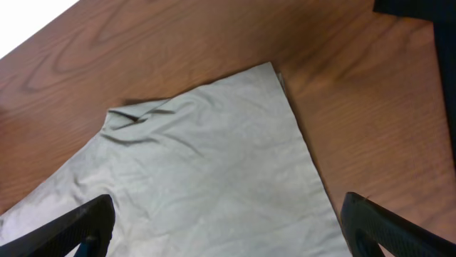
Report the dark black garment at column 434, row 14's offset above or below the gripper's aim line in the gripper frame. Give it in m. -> up: 0.079 meters
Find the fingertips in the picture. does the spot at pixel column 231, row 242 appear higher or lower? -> lower
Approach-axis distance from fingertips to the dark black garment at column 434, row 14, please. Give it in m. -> around 0.197 meters
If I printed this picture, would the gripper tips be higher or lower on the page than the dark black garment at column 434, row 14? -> lower
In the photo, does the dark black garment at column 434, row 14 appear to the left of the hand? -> no
